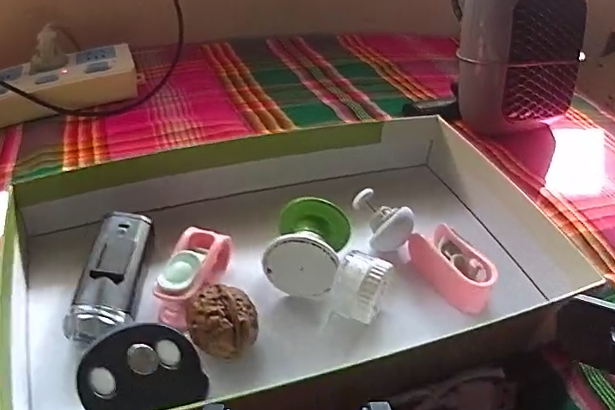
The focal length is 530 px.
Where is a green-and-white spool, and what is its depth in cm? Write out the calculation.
Pixel: (302, 260)
Edge pixels: (288, 295), (324, 199)
Span in pixels = sqrt((324 - 288)^2 + (295 - 199)^2) = 103 px
True span: about 4.5 cm
Distance = focal length * true span / span in pixels = 530 * 4.5 / 103 = 23.2 cm
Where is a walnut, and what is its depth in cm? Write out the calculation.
Pixel: (222, 307)
Edge pixels: (221, 283), (221, 359)
Span in pixels = 359 - 283 = 76 px
True span: about 2.9 cm
Distance = focal length * true span / span in pixels = 530 * 2.9 / 76 = 20.2 cm
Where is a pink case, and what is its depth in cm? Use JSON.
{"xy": [453, 263], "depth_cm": 23.7}
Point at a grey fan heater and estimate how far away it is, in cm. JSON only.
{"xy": [522, 49], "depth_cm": 30.9}
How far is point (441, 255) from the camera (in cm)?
23.2
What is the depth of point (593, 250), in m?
0.271
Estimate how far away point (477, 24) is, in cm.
30.9
